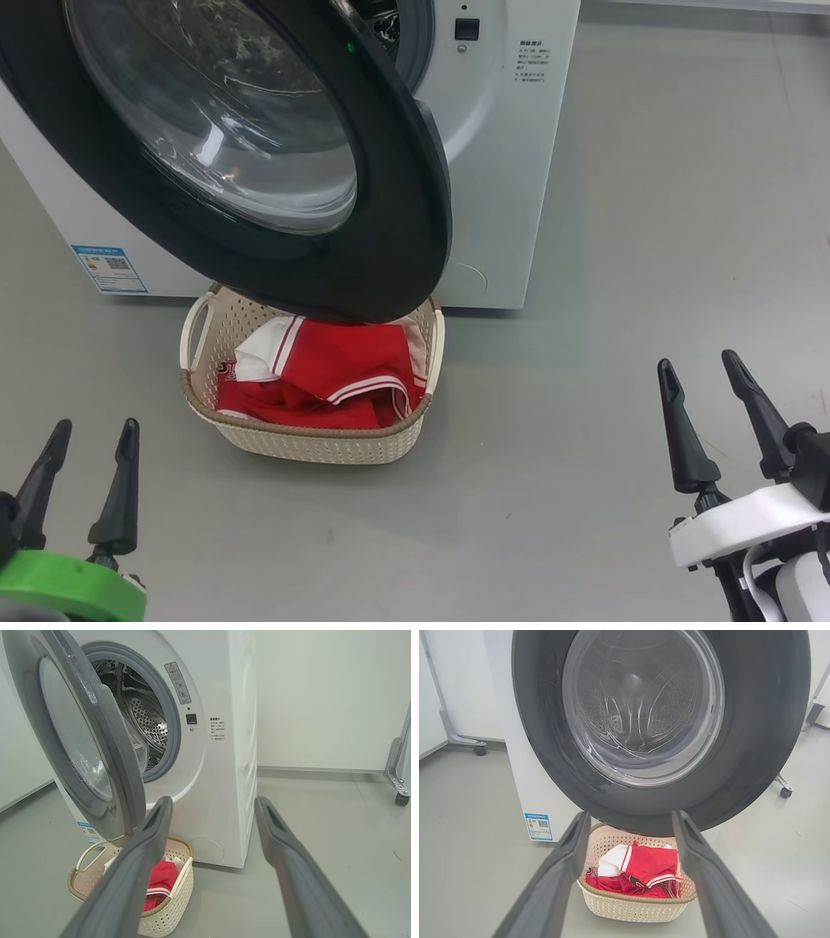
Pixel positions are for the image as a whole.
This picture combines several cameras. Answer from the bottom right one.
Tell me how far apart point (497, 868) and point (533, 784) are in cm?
23.2

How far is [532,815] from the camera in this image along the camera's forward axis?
0.60 metres

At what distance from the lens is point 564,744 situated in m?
0.46

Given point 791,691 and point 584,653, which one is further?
point 584,653

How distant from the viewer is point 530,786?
55.7 cm

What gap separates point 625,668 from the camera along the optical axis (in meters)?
0.46

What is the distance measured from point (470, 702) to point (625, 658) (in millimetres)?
908

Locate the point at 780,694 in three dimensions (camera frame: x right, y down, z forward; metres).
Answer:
(0.195, -0.112, 0.254)

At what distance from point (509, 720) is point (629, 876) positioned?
17.57 inches

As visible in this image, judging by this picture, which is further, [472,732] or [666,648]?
[472,732]

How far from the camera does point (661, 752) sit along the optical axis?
0.52 metres

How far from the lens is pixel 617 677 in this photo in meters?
0.47

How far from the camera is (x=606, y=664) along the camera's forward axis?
0.45 meters

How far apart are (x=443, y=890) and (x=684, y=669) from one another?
703 millimetres

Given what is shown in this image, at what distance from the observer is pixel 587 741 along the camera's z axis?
1.617ft

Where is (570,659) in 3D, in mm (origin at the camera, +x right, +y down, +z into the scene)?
(-106, -248, 424)

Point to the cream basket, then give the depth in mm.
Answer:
[632, 906], 423 mm
